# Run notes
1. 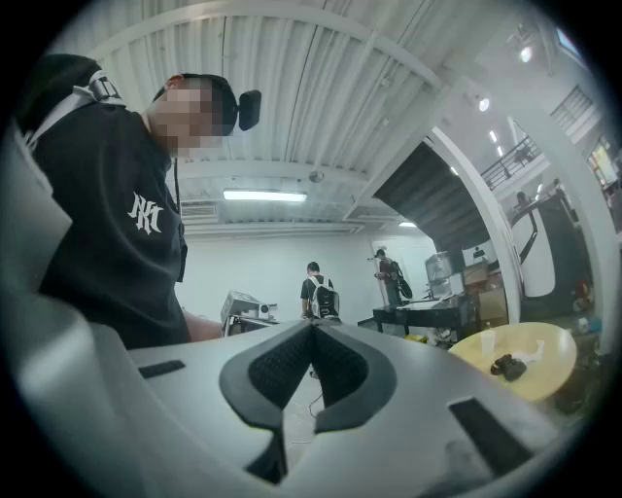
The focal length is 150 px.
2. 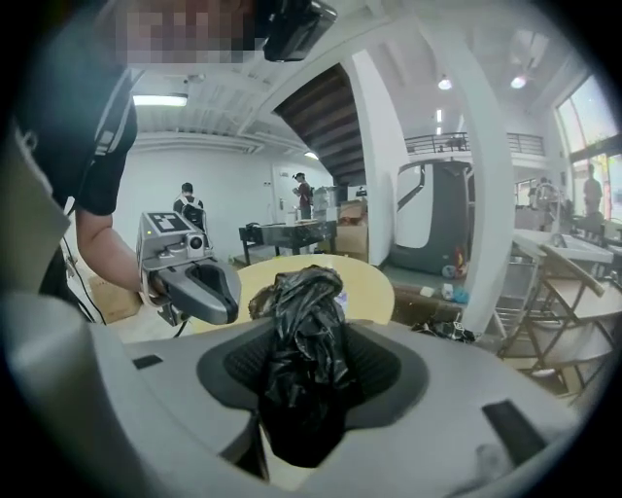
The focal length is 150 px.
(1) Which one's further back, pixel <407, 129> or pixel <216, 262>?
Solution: Pixel <407, 129>
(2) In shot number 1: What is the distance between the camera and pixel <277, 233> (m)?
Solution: 3.09 m
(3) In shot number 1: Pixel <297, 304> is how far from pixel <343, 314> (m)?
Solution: 1.00 m
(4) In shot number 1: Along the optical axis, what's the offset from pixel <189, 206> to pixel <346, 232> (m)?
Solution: 1.67 m
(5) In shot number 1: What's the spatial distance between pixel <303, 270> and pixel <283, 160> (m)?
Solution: 2.09 m
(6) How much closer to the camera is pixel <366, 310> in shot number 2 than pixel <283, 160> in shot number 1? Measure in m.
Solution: 1.50 m
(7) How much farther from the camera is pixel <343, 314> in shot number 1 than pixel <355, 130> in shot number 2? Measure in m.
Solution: 1.03 m
